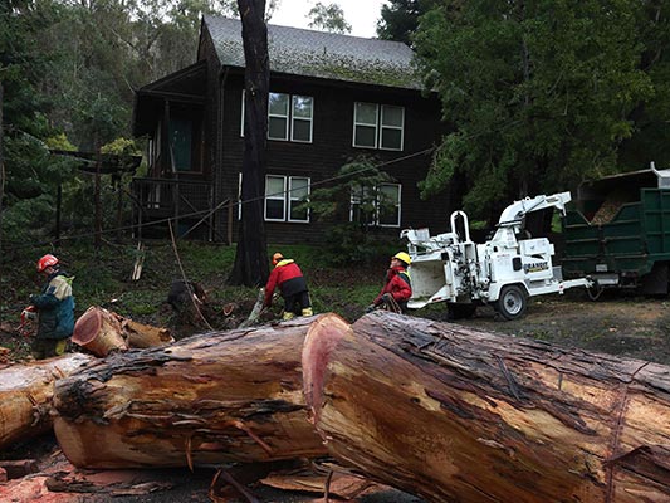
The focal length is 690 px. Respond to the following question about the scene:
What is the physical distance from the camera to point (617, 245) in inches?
550

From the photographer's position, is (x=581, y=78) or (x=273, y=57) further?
(x=273, y=57)

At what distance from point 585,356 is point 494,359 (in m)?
0.41

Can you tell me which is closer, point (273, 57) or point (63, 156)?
point (63, 156)

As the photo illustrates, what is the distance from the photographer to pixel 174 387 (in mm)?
4154

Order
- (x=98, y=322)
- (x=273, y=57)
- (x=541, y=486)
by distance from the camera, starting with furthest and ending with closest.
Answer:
(x=273, y=57), (x=98, y=322), (x=541, y=486)

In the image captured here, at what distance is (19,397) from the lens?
17.8 ft

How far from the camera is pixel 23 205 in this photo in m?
13.7

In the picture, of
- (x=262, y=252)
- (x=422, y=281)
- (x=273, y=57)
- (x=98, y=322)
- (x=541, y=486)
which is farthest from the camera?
(x=273, y=57)

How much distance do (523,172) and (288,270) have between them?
31.3 feet

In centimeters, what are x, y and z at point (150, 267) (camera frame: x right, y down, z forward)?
(-453, 39, 1681)

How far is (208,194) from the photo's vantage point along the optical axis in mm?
22552

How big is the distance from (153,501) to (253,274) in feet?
38.6

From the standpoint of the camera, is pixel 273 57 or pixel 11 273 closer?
pixel 11 273

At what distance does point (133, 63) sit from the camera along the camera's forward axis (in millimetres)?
46008

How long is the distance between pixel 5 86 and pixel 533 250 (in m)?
11.3

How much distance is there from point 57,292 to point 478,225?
1809 centimetres

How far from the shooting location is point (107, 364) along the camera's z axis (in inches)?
176

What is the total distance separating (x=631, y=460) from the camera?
2585mm

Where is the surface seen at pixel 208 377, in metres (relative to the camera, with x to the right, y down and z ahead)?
(-0.75, 0.75, 4.06)

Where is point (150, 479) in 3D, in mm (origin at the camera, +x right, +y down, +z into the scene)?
(-1202, 1484, 4457)

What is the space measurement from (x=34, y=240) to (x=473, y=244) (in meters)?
10.1

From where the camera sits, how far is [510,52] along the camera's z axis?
17.5m
